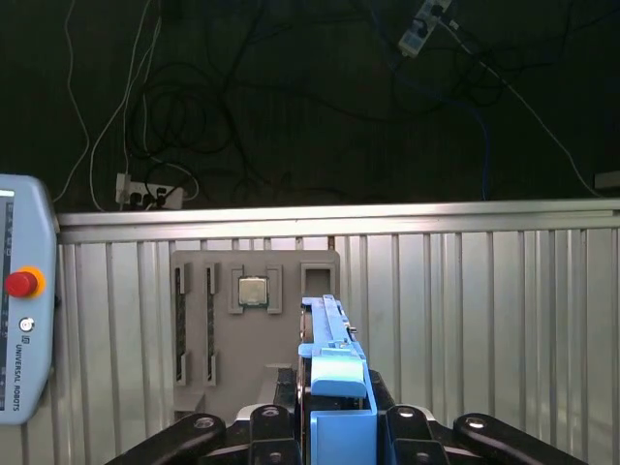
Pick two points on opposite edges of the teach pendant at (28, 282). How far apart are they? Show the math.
True span ≈ 28.8 cm
Edge pixels: (28, 176), (28, 418)
Apparent span = 418 − 176 = 242 px
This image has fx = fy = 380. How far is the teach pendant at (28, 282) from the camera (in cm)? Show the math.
Distance from the camera = focal length × true span ÷ apparent span = 380 × 28.8 ÷ 242 = 45.2 cm
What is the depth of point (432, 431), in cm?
10.5
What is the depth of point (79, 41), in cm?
130.5
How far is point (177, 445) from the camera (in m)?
0.091
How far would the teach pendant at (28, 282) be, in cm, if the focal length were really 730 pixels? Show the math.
Distance from the camera = focal length × true span ÷ apparent span = 730 × 28.8 ÷ 242 = 86.9 cm
